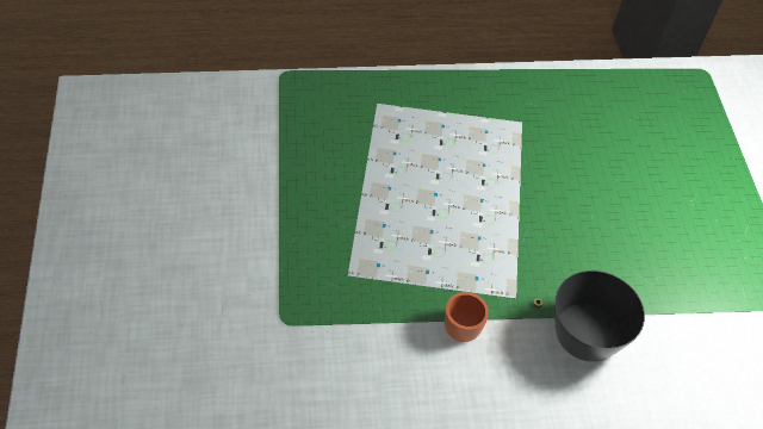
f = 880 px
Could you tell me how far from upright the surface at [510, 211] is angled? 90°
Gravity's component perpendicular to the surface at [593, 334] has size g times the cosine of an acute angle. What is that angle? 0°
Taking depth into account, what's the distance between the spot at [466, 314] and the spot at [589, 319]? 15.1 cm
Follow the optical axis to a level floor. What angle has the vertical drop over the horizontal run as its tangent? 53°
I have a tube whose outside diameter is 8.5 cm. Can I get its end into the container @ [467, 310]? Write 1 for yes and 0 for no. 0
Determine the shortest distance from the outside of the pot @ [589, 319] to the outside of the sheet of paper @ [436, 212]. 5.3 cm
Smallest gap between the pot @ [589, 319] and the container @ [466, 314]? 7.6 cm
